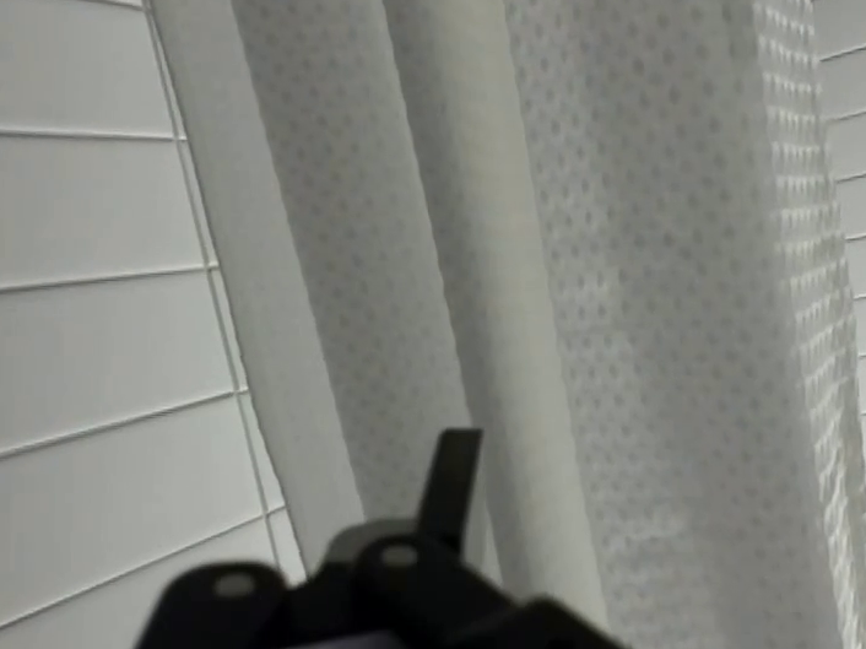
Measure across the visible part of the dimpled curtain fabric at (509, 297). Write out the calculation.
Real span ≈ 22.5 cm
Endpoints: (235, 321), (845, 269)
Apparent span = sqrt((845 - 235)^2 + (321 - 269)^2) = 612 px
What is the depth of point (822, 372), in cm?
27.1
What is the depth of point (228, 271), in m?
0.35
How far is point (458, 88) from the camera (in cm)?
27.7
